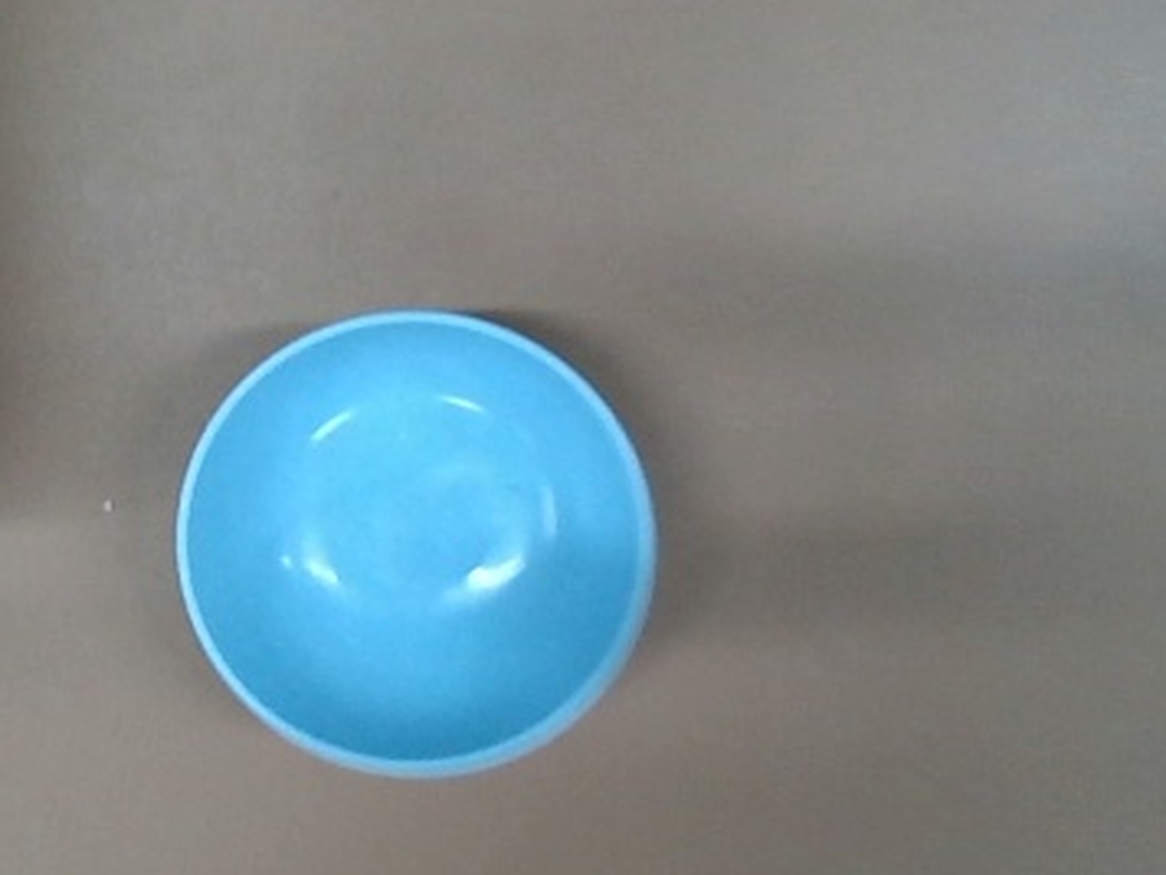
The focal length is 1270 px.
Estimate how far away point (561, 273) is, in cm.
39.0
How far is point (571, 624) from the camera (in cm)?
38.4
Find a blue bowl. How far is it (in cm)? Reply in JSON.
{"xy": [417, 509], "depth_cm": 38.6}
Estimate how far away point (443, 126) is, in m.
0.381
